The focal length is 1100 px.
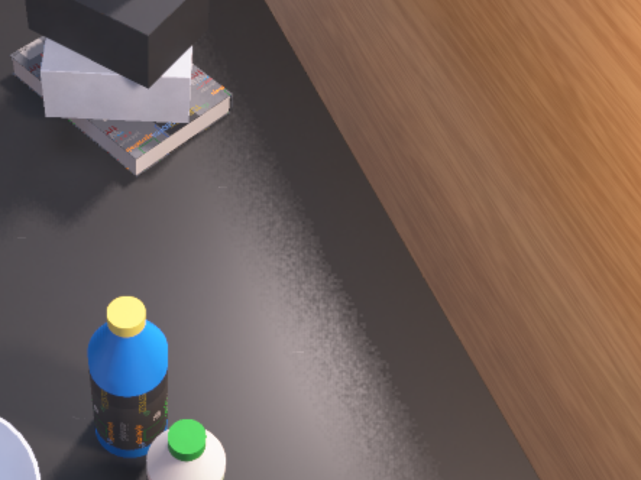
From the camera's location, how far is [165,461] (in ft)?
2.80

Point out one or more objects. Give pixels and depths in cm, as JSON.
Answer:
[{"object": "box", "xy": [117, 23], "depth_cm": 107.1}]

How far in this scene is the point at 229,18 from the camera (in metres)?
1.34

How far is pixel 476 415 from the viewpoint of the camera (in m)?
1.04

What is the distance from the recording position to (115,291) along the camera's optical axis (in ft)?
3.55

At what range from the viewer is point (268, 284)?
43.64 inches

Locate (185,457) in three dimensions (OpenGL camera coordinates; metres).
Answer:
(-0.103, -0.167, -0.839)

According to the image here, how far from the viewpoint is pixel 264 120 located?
124.5 centimetres

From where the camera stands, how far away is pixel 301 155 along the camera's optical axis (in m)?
1.22

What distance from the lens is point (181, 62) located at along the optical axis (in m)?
1.15

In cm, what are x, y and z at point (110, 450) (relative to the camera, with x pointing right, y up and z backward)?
(-18.7, -18.7, -97.2)
